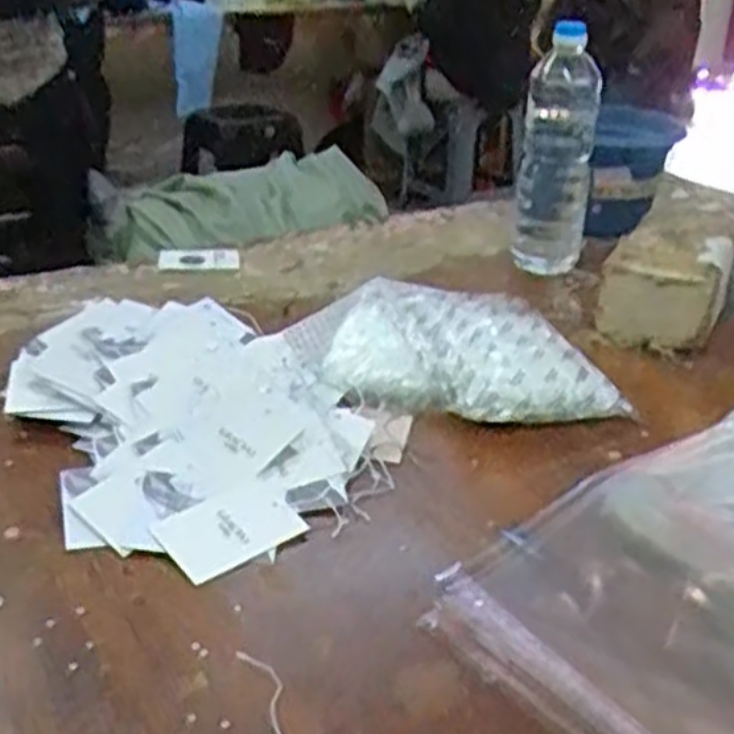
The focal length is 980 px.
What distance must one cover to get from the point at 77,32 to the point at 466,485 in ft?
7.519

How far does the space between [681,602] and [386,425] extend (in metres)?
0.276

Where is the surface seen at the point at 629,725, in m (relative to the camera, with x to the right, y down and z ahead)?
(0.138, 0.189, 0.527)

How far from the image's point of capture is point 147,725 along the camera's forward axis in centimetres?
51.2

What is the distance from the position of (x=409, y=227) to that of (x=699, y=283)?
0.425 metres

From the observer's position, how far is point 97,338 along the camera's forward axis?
82.1 cm

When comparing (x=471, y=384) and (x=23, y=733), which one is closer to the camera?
(x=23, y=733)

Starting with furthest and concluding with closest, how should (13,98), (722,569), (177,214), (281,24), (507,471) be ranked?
(281,24), (13,98), (177,214), (507,471), (722,569)

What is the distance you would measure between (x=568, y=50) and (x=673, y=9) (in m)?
1.379

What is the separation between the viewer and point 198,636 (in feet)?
1.883

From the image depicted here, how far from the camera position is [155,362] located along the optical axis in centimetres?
79.1

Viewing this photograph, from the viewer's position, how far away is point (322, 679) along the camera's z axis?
55.0 cm

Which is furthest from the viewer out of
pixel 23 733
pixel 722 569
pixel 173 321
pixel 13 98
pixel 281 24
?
pixel 281 24

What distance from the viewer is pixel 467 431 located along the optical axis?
2.627 ft

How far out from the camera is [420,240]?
1.184 m

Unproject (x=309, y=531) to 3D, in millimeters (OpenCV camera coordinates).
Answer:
(-39, 112, 667)

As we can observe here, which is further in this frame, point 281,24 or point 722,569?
point 281,24

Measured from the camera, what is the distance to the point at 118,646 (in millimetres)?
564

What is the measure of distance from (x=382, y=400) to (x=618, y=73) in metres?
1.770

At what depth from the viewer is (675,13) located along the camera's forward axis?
219.8cm

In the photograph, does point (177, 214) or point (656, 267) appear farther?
point (177, 214)

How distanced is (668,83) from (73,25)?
5.102 ft

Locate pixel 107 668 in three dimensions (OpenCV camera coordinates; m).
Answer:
(-0.145, 0.169, 0.549)
